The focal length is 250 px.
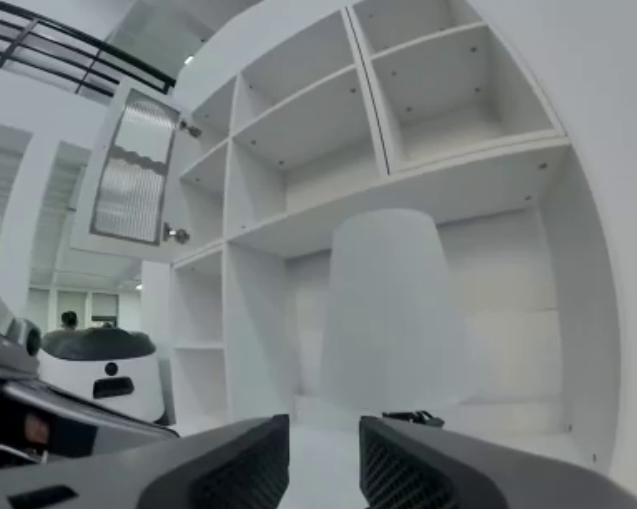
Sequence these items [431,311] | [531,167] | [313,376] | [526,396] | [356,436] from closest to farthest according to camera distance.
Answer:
[431,311] → [531,167] → [526,396] → [356,436] → [313,376]

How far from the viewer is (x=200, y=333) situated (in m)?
0.789

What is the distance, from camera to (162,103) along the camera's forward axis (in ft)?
2.869

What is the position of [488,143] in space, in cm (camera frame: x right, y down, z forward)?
(26.8, -18.7, 35.5)

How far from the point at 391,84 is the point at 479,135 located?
0.268 m

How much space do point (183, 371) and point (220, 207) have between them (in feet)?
2.161

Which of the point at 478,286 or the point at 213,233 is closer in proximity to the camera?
the point at 478,286

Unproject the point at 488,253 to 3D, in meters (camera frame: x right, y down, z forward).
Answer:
(0.403, -0.014, 0.539)

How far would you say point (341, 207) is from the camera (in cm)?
51.7

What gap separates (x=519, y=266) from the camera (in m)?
0.492

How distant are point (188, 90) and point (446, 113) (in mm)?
2265

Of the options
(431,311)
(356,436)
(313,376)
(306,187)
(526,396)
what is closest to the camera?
(431,311)

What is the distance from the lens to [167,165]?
33.49 inches

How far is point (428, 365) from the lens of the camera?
0.583 ft

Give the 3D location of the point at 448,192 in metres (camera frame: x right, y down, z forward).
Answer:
(0.248, -0.127, 0.460)

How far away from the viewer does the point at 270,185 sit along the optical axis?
2.801ft

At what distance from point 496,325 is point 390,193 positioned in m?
0.384

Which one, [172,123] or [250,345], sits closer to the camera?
[250,345]

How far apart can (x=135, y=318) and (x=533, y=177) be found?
22.932 ft

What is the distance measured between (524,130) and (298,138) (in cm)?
60.8

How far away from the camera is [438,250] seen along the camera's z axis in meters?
0.234

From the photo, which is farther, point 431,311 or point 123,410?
point 123,410

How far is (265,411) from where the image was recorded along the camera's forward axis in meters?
0.594
